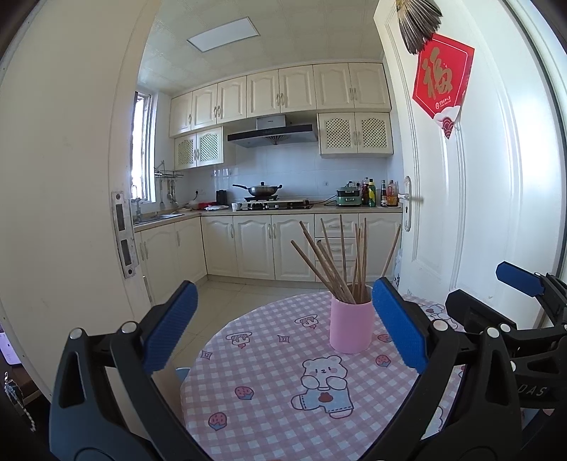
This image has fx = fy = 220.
Find the distance between the surface at [336, 370] and the camera.
[A] 3.7 feet
[B] 1.9 feet
[C] 0.9 feet
[C] 0.9 feet
Find the distance between the surface at [268, 217] and the camera.
[A] 3.4 feet
[B] 6.8 feet
[B] 6.8 feet
Find the distance between the surface at [302, 248] and the camera.
[A] 6.7 feet
[B] 4.5 feet
[A] 6.7 feet
Find the distance between the surface at [381, 372] and the camera.
[A] 0.9 feet
[B] 1.8 feet
[A] 0.9 feet
